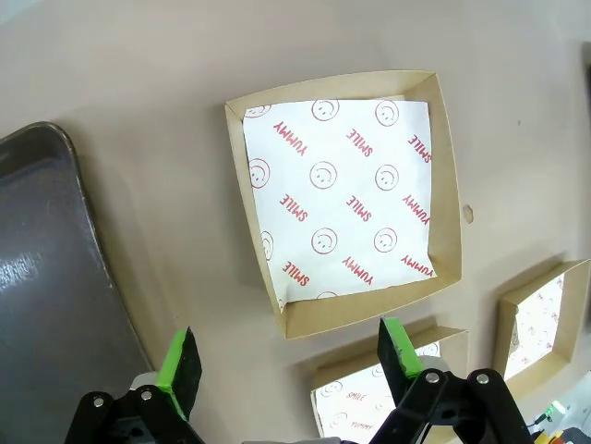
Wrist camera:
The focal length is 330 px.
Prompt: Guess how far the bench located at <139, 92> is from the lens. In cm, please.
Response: 18.2 centimeters

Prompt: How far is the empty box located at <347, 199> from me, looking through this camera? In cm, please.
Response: 21.9 centimeters

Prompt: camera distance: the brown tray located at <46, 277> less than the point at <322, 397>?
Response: yes

